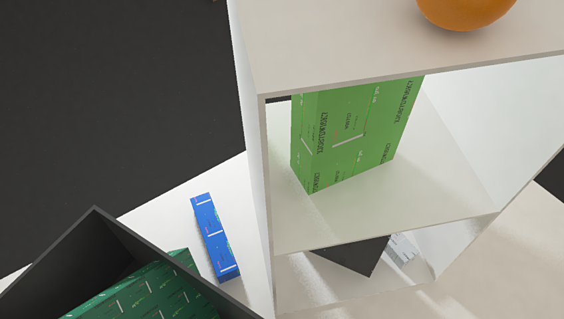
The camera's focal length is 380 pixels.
<question>At what distance from the camera does the box at <215, 238> appear in cm? No need to be exact. Spell it out.</question>
<answer>Eighty centimetres.</answer>
<question>Find the depth of point <411, 232>. Use cm. No need to be exact. Spell it out.</question>
<answer>Eighty-four centimetres.</answer>
<question>For point <167, 268> and point <245, 298>, whose distance to the camera is larger?</question>
<answer>Point <245, 298>.</answer>
<question>Point <382, 263> and point <417, 121>: which of them is farther from the lens?</question>
<answer>Point <382, 263>.</answer>
<question>In this picture, how far from the camera is point <349, 282> in cm? No need to be exact. Spell it out.</question>
<answer>Seventy-seven centimetres.</answer>
<question>What distance separates point <425, 153> from the camera in cm? No need to be exact. Spell it out.</question>
<answer>Sixty centimetres.</answer>
